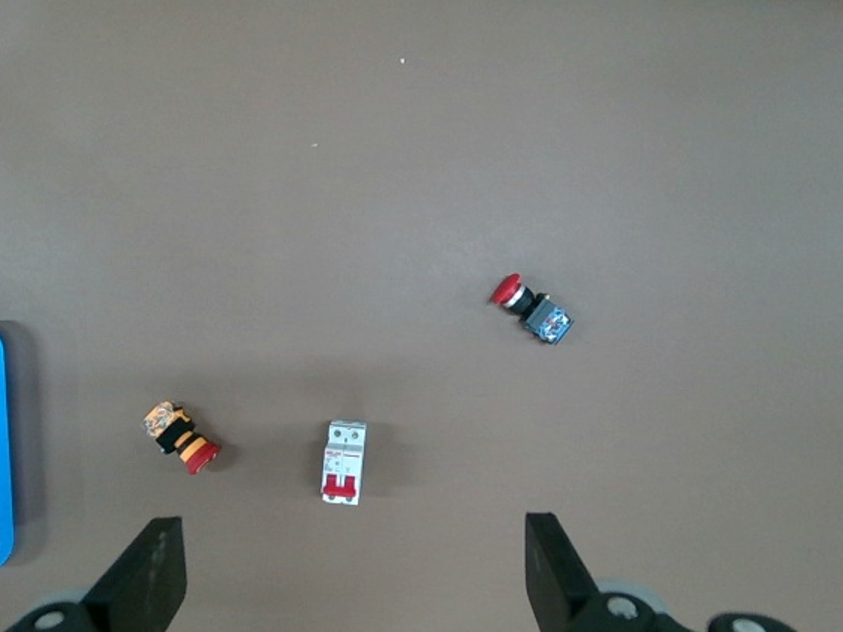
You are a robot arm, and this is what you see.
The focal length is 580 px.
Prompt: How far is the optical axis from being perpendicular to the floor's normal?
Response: 87 deg

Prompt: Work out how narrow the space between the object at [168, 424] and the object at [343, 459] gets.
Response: 11.4 centimetres

